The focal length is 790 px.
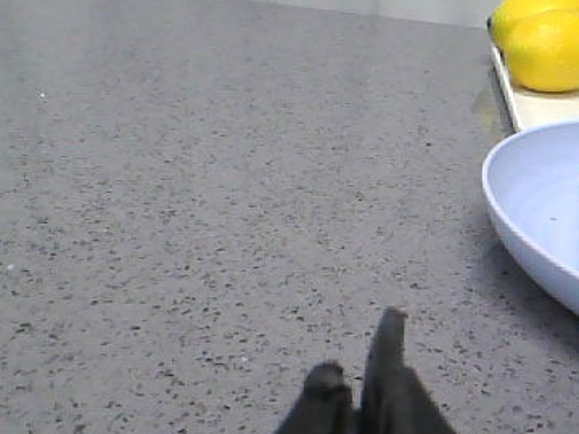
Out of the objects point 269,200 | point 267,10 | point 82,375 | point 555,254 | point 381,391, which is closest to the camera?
point 381,391

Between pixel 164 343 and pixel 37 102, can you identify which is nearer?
pixel 164 343

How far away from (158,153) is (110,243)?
0.320 ft

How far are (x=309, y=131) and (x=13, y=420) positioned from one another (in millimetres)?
265

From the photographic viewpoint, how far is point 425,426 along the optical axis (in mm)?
94

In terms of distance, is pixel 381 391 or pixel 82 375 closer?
pixel 381 391

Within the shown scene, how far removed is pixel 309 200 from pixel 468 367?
0.136 metres

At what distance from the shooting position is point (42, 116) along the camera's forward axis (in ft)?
1.448

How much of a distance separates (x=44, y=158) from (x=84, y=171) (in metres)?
0.024

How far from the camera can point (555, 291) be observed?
26.6 cm

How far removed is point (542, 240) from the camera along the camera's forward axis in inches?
12.92

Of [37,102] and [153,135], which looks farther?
[37,102]

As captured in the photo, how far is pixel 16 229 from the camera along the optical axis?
32.3 centimetres

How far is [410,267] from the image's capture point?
0.311 m

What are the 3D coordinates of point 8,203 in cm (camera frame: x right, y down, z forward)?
(-11.6, -0.5, 34.4)

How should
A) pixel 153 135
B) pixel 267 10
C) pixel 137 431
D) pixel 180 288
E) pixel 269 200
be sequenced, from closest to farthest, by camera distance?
1. pixel 137 431
2. pixel 180 288
3. pixel 269 200
4. pixel 153 135
5. pixel 267 10

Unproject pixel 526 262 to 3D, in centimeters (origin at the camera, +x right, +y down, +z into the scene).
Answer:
(8.5, 1.6, 27.6)

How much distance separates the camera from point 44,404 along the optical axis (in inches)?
8.98

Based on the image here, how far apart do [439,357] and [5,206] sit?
0.632 ft

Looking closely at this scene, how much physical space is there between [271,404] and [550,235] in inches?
6.41

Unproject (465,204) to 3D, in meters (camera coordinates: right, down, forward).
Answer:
(0.084, -0.006, 0.369)

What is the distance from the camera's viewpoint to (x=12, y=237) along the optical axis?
12.45 inches

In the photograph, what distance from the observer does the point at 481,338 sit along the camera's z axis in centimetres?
26.7
